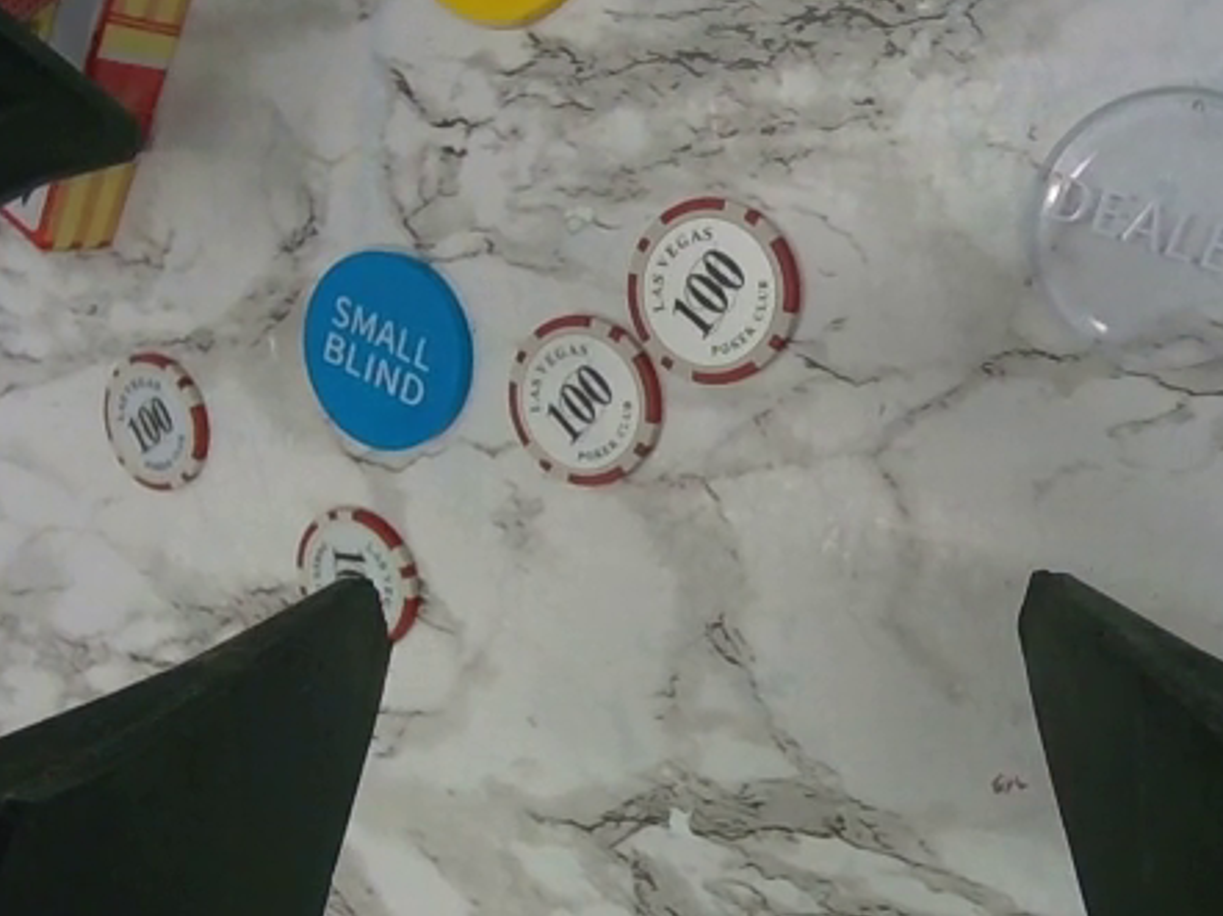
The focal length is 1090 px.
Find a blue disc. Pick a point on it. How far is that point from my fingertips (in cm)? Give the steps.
Where the fingertips would meet: at (701, 600), depth ≈ 14.9 cm
Blue disc: at (385, 327), depth ≈ 27.0 cm
Ahead = object depth − fingertip depth = 27.0 − 14.9 = 12.1 cm
Right of the fingertips ≈ -8.4 cm
Down from the fingertips ≈ -5.2 cm
Total distance = √(ahead² + right² + down²) = √(12.1² + (-8.4)² + (-5.2)²) = 15.6 cm
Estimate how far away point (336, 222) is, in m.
0.277
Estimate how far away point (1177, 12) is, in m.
0.194
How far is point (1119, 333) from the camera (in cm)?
20.3
